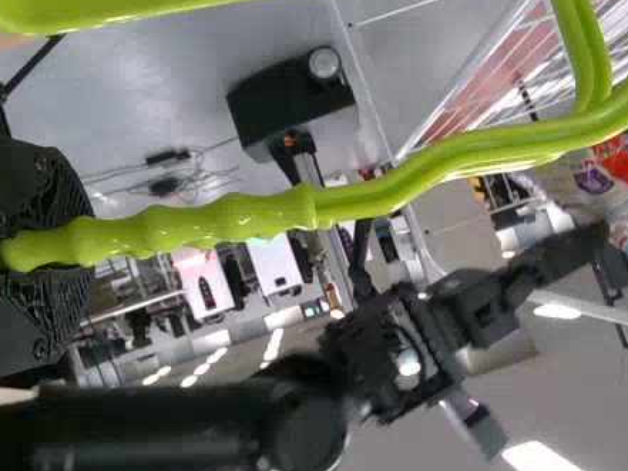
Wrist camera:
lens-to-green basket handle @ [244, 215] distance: 16.6 centimeters.
